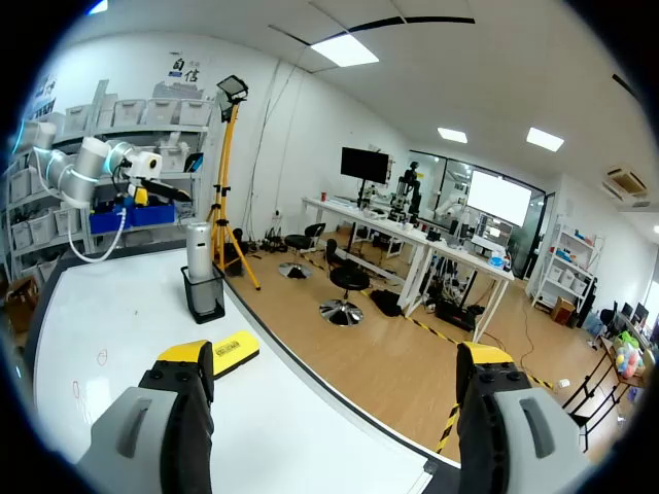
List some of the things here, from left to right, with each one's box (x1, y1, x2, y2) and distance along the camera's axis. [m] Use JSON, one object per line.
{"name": "white plastic bin", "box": [179, 99, 212, 126], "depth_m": 1.264}
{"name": "black mesh pen holder", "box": [180, 264, 226, 324], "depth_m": 0.362}
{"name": "yellow tripod", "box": [207, 102, 261, 290], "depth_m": 2.010}
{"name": "black stool", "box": [279, 223, 325, 279], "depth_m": 2.076}
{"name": "black stool", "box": [319, 239, 370, 326], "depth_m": 1.745}
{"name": "black monitor", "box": [341, 147, 389, 184], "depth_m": 2.320}
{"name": "white projection screen", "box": [466, 171, 531, 226], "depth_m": 1.428}

